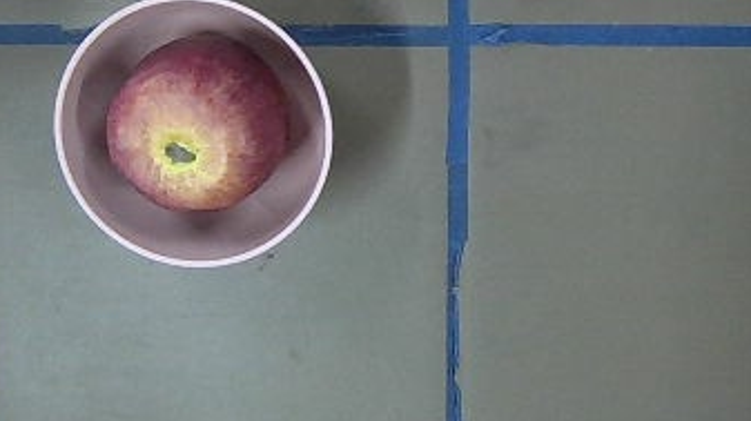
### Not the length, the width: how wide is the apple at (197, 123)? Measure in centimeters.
7.7 cm

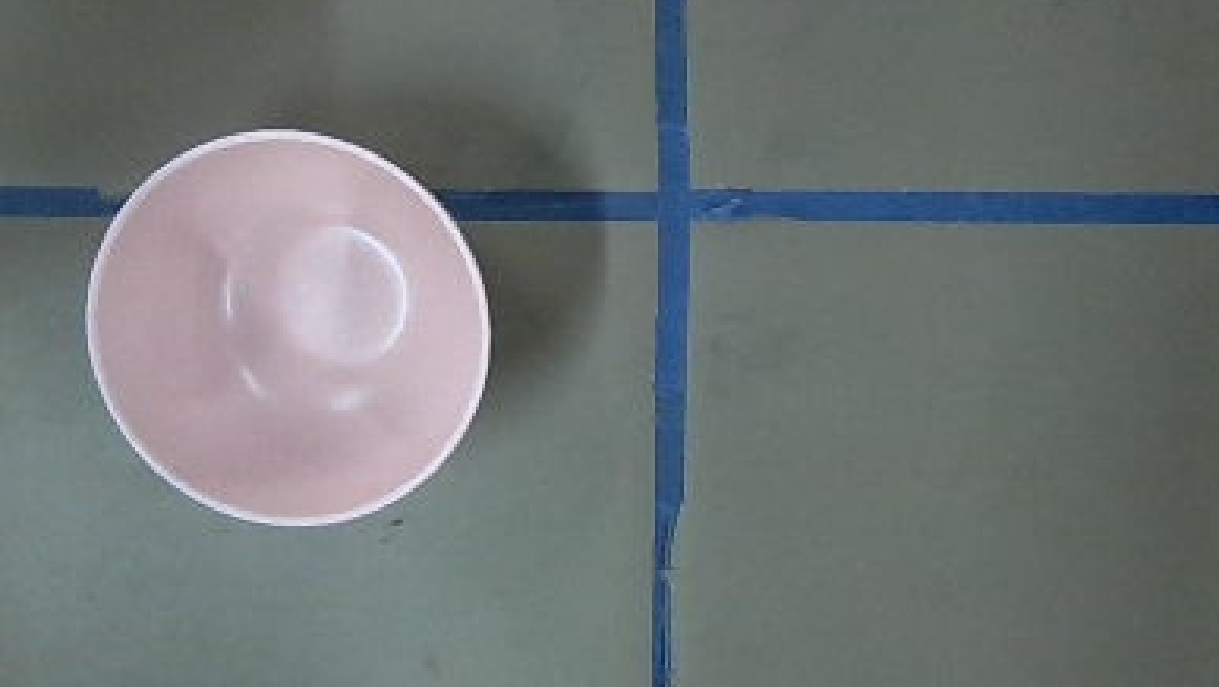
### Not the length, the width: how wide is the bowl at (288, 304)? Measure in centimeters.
12.2 cm

